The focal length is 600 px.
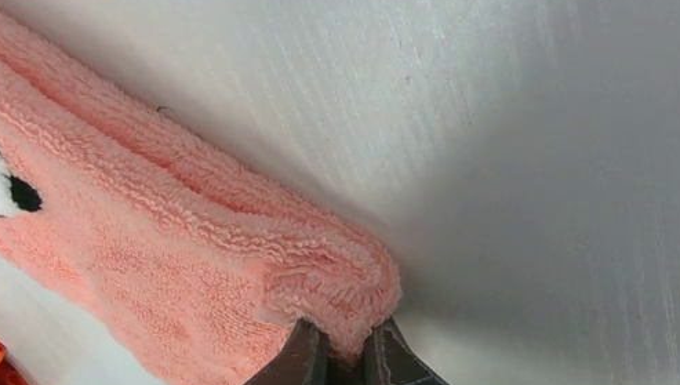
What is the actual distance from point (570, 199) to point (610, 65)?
2.5cm

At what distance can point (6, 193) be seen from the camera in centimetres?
18.3

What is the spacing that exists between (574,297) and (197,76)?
0.09m

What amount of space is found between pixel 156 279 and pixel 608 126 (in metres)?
0.13

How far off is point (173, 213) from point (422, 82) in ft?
0.23

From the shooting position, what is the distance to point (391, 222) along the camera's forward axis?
0.426 ft

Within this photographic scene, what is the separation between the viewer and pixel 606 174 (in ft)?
0.31

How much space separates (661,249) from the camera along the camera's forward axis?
9.7cm

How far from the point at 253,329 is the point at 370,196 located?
0.06m

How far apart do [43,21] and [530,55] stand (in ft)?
0.40

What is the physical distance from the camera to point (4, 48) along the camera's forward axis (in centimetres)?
15.2

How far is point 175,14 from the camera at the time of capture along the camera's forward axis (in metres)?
0.13

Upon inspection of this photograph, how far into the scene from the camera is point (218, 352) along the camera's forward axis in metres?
0.18

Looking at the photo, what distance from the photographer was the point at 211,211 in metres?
0.14

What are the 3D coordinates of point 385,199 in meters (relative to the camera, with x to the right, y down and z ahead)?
(0.010, 0.002, 0.126)

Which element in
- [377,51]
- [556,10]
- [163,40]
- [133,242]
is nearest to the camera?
[556,10]

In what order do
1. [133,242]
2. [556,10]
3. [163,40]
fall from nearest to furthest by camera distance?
[556,10] → [163,40] → [133,242]

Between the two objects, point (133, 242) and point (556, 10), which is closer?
point (556, 10)

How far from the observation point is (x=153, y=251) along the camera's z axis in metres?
0.16

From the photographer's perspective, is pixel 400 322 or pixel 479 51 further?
pixel 400 322

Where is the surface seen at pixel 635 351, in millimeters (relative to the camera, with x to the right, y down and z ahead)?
(59, 31, 114)

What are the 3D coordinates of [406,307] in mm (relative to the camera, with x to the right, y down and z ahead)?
(17, 29, 146)

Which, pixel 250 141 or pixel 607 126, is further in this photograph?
pixel 250 141
